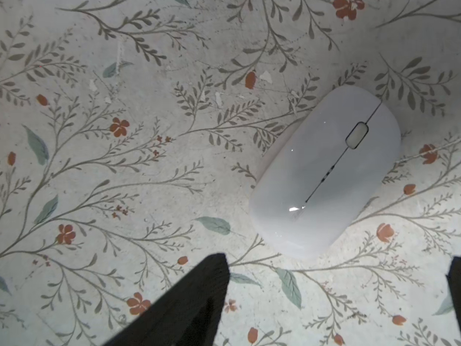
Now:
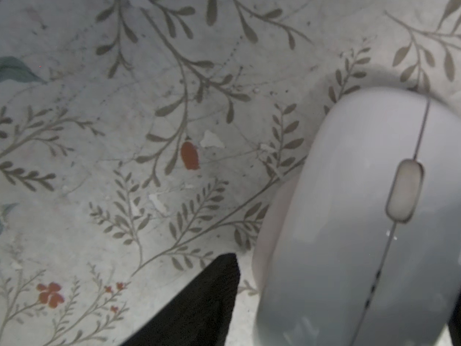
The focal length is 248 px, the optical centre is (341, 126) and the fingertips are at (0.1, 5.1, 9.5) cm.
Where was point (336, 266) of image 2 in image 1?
[313, 154]
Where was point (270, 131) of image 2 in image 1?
[300, 86]
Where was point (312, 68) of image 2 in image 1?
[334, 63]
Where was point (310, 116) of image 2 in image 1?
[324, 87]
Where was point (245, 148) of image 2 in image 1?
[283, 89]
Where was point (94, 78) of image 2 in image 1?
[219, 17]
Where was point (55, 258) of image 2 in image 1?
[136, 106]
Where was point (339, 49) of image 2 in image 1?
[352, 60]
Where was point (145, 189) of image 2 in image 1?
[215, 88]
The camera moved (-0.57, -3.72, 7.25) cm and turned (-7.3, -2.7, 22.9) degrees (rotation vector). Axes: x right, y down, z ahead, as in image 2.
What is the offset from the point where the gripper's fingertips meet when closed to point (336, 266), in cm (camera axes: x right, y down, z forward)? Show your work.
Same point in image 1: (313, 154)
Lens distortion: small
With the camera's turn undone = (313, 154) rotated by (7.3, 2.7, -22.9) degrees = (331, 129)
Parallax in y = 129 - 266 = -137 px
Pixels from centre = 129 - 126 = 3 px
Depth = (focal length · move down - pixels from centre · move ahead) / parallax = (248 · (-3.72) - 3 · 7.25) / (-137) = (-922.56 - 21.75) / (-137) = -944.31 / (-137) = 6.9 cm
Right of the camera ≈ -0.1 cm
Down from the camera ≈ 3.6 cm
From the fingertips = (right, down, depth) - fingertips = (-0.1, 3.6, 6.9) - (0.1, 5.1, 9.5) = (-0.2, -1.5, -2.6) cm
Between the fingers? no
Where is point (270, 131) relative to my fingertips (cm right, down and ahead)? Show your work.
Same point in image 1: (300, 86)
Lens distortion: small
With the camera's turn undone = (300, 86) rotated by (7.3, 2.7, -22.9) degrees = (292, 71)
Parallax in y = 71 - 131 = -60 px
Pixels from centre = 71 - 126 = -55 px
Depth = (focal length · move down - pixels from centre · move ahead) / parallax = (248 · (-3.72) - (-55) · 7.25) / (-60) = (-922.56 - (-398.75)) / (-60) = -523.81 / (-60) = 8.7 cm
Right of the camera = (x - centre x) · depth / focal length = (270 - 341) · 8.7 / 248 = -2.5 cm
Down from the camera = (y - centre y) · depth / focal length = (131 - 126) · 8.7 / 248 = 0.2 cm
From the fingertips = (right, down, depth) - fingertips = (-2.5, 0.2, 8.7) - (0.1, 5.1, 9.5) = (-2.6, -4.9, -0.8) cm
Between the fingers? no
